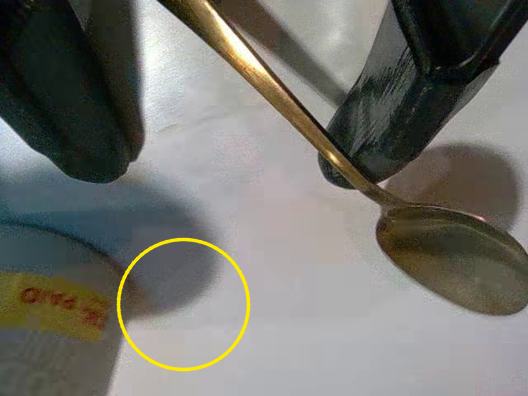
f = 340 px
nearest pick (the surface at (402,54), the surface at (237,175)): the surface at (402,54)
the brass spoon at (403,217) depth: 10.7cm
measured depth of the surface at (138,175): 10.8cm
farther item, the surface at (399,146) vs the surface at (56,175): the surface at (56,175)
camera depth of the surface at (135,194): 11.2cm
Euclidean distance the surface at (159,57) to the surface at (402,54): 6.0cm
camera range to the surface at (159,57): 8.8cm
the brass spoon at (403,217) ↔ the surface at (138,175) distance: 8.6cm
